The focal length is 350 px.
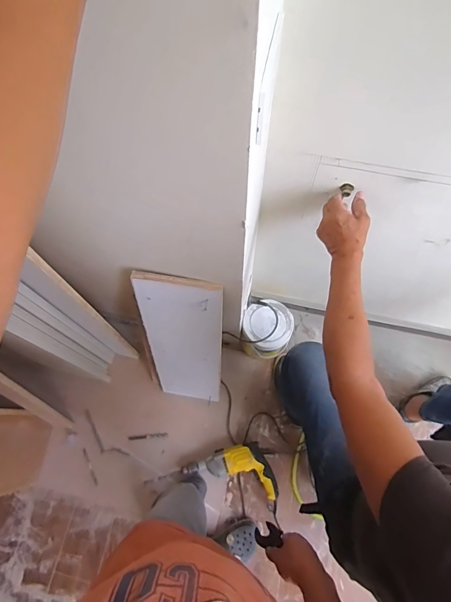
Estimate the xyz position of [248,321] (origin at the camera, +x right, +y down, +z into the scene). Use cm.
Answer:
(7.8, 6.9, 118.6)

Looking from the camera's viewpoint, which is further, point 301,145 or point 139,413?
point 139,413

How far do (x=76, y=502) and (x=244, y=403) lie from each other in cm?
69.6

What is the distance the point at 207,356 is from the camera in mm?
1034

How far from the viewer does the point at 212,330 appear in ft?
3.024

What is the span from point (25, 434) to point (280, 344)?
90.1cm

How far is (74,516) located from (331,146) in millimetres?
1418

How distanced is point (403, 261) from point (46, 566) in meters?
1.509

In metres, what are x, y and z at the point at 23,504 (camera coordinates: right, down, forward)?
(-0.736, 0.739, 1.264)

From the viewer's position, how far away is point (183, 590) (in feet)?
1.092

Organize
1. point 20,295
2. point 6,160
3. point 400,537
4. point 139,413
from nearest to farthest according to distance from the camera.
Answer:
point 6,160 → point 400,537 → point 20,295 → point 139,413

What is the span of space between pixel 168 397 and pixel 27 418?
1.537 ft

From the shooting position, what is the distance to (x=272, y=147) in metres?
0.634

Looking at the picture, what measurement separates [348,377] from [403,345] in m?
0.972

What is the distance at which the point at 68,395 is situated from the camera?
133.9 cm

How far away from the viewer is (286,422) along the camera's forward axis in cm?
127.7

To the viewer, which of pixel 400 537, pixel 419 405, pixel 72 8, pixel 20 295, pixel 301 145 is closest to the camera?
pixel 72 8

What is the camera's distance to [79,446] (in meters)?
1.288

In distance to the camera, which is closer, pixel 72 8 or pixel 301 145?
pixel 72 8

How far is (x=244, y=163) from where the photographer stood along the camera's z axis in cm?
39.3

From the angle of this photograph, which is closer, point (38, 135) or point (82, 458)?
point (38, 135)

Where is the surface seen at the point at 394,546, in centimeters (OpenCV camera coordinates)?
(21.3, 30.9, 43.6)

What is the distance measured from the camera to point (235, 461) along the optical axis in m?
1.170
